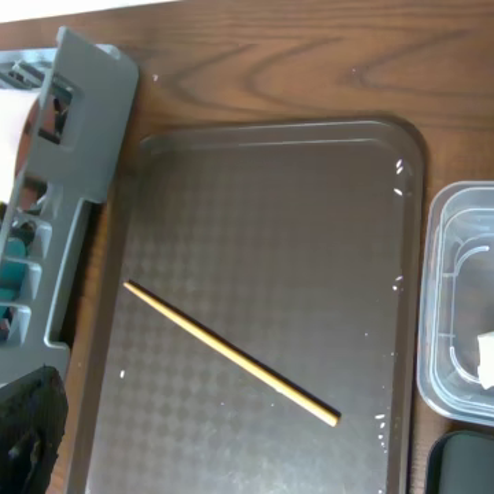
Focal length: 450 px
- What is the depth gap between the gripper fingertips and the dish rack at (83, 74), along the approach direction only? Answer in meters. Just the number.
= 0.379
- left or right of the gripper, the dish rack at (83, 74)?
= left
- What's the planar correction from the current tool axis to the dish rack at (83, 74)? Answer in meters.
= left 0.190; up 0.044
